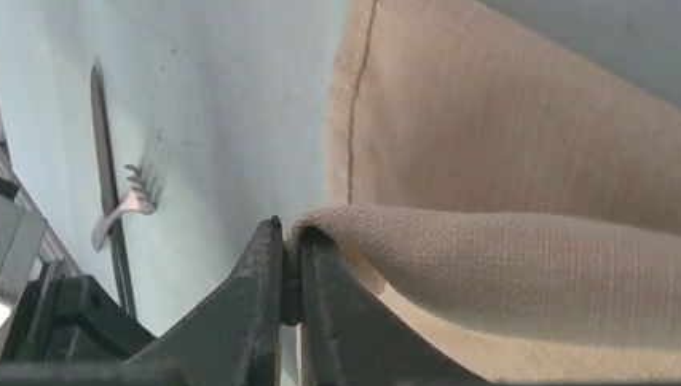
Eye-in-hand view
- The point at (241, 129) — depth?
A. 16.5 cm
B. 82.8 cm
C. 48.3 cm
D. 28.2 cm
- D. 28.2 cm
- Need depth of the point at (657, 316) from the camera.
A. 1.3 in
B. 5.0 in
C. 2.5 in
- B. 5.0 in
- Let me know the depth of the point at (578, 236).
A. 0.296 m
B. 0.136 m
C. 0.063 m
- B. 0.136 m
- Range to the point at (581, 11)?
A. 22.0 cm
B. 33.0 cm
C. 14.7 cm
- C. 14.7 cm
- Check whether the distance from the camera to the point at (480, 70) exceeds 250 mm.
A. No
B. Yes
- A. No
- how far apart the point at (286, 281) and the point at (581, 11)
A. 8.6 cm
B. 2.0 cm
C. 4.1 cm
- A. 8.6 cm
